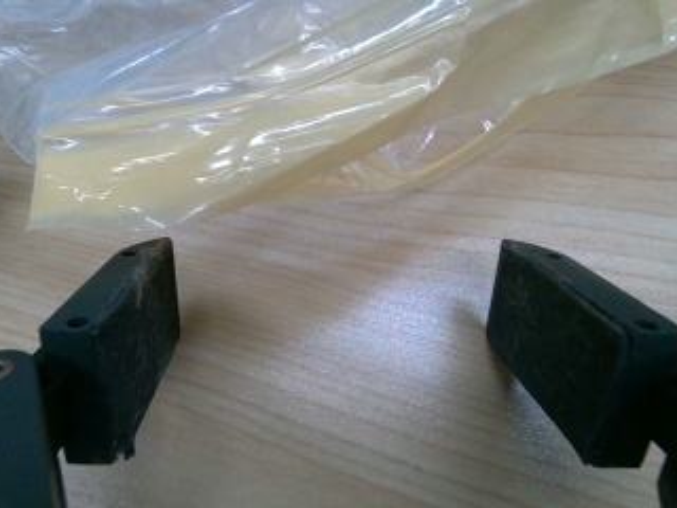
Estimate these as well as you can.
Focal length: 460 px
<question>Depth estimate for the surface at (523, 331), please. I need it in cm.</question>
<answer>I'd estimate 8.4 centimetres.</answer>
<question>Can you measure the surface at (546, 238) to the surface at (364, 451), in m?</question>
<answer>approx 0.070 metres</answer>
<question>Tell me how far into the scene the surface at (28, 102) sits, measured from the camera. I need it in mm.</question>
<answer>Depth: 118 millimetres.</answer>
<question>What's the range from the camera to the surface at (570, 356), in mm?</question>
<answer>Roughly 73 millimetres.</answer>
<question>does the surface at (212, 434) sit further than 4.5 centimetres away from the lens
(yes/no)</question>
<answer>Yes.</answer>
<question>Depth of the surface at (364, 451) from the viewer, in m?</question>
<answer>The camera is 0.093 metres from the surface at (364, 451).</answer>
